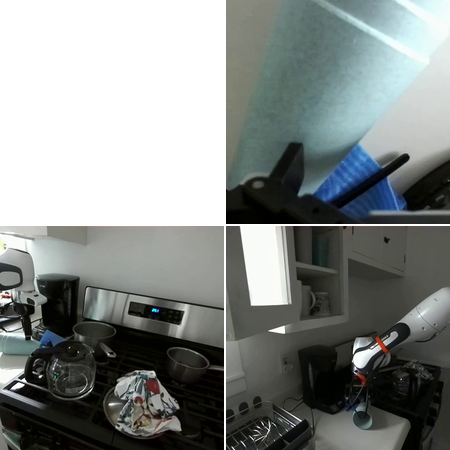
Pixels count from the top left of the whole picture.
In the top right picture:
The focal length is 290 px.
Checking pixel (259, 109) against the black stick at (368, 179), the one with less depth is pixel (259, 109).
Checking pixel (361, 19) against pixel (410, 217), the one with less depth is pixel (410, 217).
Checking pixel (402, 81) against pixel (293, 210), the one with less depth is pixel (293, 210).
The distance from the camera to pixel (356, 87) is 5.3 inches.
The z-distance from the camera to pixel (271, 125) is 6.0 inches.
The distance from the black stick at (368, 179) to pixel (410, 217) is 5.5 inches.
